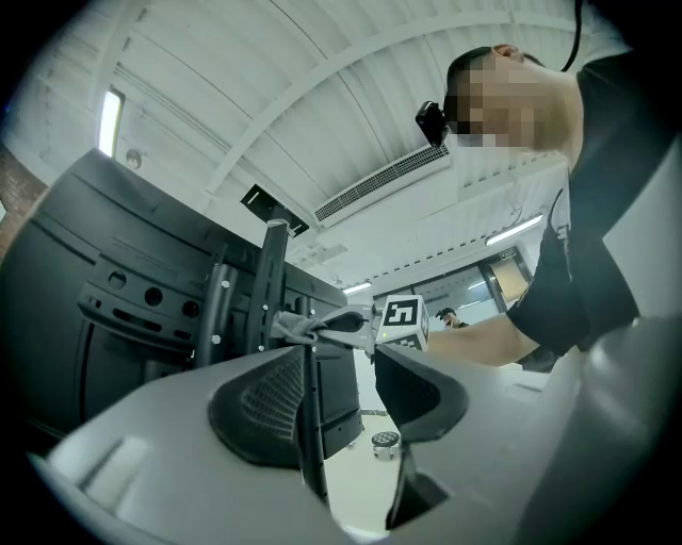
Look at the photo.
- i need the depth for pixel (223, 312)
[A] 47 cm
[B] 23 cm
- B
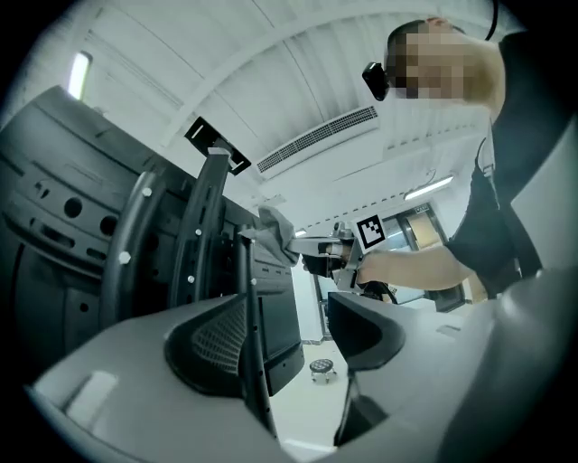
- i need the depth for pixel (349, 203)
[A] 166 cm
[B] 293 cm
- B
